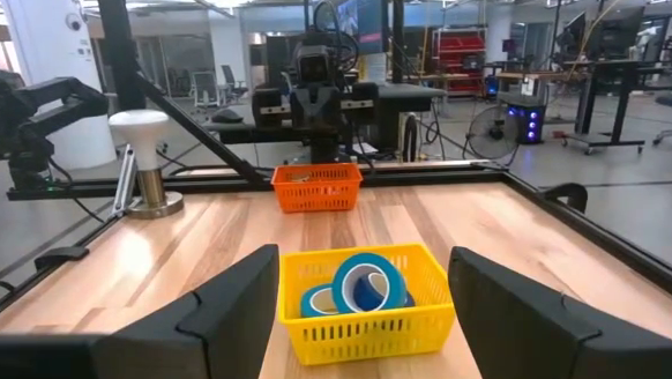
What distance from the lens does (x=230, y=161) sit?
738 millimetres

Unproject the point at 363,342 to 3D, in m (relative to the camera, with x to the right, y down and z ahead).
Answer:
(0.022, 0.127, 0.309)

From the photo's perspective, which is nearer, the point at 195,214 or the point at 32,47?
the point at 195,214

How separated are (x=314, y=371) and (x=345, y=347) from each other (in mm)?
34

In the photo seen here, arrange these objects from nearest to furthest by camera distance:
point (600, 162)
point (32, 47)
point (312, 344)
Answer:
point (312, 344) → point (32, 47) → point (600, 162)

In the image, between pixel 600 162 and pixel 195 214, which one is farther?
pixel 600 162

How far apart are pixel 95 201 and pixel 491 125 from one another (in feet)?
13.377

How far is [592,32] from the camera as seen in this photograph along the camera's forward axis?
13.001 ft

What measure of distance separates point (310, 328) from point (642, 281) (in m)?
0.391

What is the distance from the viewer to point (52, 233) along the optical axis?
2.632 metres

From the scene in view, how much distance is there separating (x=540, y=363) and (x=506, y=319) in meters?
0.011

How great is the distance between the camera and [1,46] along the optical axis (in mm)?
3729

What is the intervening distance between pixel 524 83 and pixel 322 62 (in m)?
4.902

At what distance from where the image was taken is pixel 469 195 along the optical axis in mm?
700

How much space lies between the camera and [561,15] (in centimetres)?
442.9

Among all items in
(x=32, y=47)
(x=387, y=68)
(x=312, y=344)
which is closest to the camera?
(x=312, y=344)

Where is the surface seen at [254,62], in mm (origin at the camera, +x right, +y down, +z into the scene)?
(-991, -1532, 4552)

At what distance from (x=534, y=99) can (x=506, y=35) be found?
0.889 m

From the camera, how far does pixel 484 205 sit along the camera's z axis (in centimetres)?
65.4

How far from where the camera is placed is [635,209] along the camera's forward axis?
2749 mm

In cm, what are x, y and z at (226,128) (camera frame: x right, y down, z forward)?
(-34.1, -18.8, 116.5)

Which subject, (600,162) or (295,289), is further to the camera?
(600,162)

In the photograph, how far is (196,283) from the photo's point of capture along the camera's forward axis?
1.448 feet
